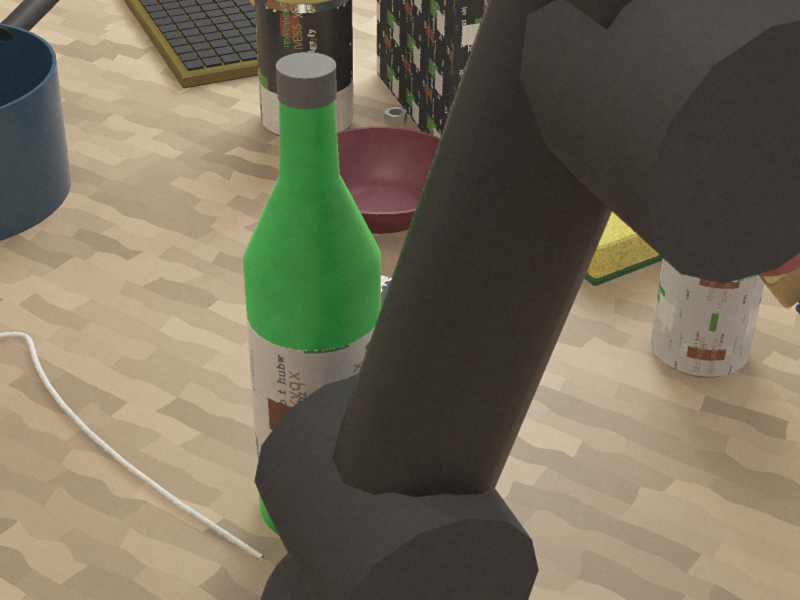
Estimate the distance that separates the bottle located at (307,258) and the nut located at (395,116). Answer in inches. Answer in JSON.
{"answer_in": 22.6}
Tell me the distance from the viewpoint to the bottle located at (307,258). Answer in inches. Answer in JSON.
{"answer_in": 26.9}
Tell which is farther away: the nut located at (395,116) or the surface at (67,248). Answer in JSON.
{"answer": "nut located at (395,116)"}
Give the depth of the surface at (643,278) relative to the camera. Answer in inches. Answer in JSON.
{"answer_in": 40.7}
The surface at (474,209) and the surface at (379,9): which of them is farther from the lens? Answer in JSON.
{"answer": "surface at (379,9)"}
Range to the surface at (522,476) (inches)? Answer in JSON.
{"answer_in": 33.3}
Which of the surface at (490,359) and the surface at (647,43) is at the greater distance from the camera? Answer in JSON.
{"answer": "surface at (490,359)"}
